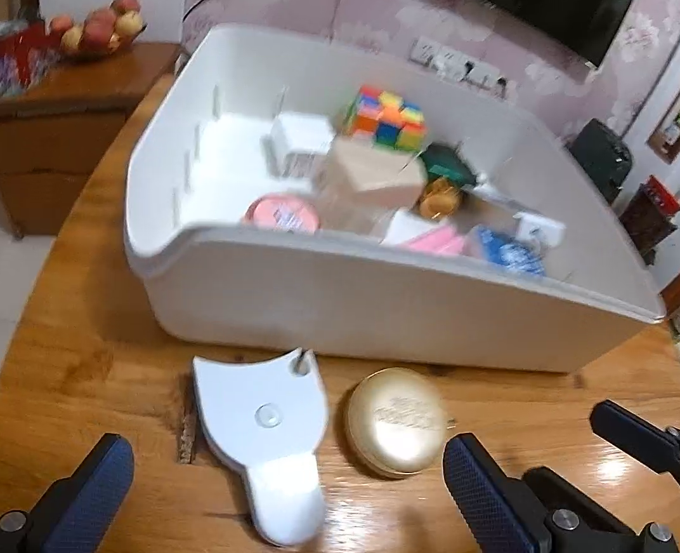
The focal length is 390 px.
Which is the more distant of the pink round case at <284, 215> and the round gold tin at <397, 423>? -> pink round case
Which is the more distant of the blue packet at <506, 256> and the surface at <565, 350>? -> blue packet at <506, 256>
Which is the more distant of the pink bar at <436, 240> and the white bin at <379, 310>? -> pink bar
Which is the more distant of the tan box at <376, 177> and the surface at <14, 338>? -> tan box at <376, 177>
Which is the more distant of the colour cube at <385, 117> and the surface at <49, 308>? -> colour cube at <385, 117>
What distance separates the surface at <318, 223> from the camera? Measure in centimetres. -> 23.4
